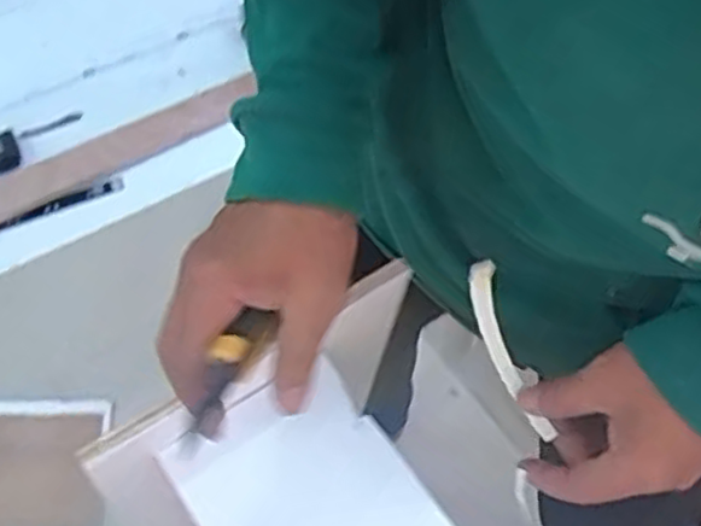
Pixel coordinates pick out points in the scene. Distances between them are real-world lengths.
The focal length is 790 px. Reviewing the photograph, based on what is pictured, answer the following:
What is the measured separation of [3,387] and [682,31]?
1164 millimetres

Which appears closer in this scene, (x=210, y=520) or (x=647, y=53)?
(x=647, y=53)

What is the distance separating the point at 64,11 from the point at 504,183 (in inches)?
55.17

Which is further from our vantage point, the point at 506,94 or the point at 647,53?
the point at 506,94

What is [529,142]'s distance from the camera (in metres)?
0.396

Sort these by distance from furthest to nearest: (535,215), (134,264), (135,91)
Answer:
(135,91)
(134,264)
(535,215)

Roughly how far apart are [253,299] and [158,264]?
99.5 cm

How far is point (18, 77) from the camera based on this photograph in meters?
1.503

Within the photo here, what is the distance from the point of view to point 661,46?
0.886 feet

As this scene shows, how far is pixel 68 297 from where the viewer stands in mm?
1283

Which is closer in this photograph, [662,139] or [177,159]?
[662,139]

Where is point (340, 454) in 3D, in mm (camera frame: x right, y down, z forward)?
(-7, 129, 534)

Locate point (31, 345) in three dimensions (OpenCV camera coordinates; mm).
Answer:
(-505, 131, 1237)

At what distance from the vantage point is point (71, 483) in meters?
1.108

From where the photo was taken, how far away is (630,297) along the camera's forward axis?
0.486 meters

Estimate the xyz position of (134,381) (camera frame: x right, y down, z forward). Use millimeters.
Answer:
(-333, 183, 1210)

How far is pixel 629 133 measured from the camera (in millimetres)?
313

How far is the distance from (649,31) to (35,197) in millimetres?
1279

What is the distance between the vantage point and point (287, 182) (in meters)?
0.392

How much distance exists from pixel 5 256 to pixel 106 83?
0.418 metres

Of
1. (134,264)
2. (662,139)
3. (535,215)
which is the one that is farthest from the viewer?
(134,264)

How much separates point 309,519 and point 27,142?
3.752 feet

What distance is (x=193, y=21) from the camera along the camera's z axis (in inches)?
63.37
